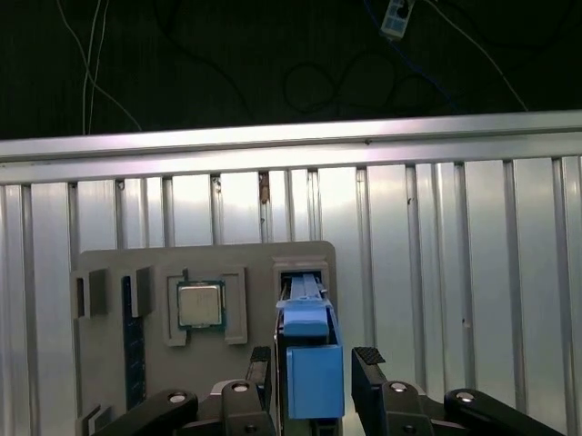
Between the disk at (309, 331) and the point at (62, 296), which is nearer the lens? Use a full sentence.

Comparing the point at (62, 296) and the disk at (309, 331), the smaller distance from the camera belongs to the disk at (309, 331).

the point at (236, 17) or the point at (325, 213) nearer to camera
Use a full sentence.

Of the point at (236, 17) and the point at (325, 213), the lower depth value goes to the point at (325, 213).

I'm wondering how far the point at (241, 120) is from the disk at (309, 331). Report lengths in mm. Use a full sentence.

The straight-line distance between the disk at (309, 331) and the point at (241, 120) is 1067 mm.

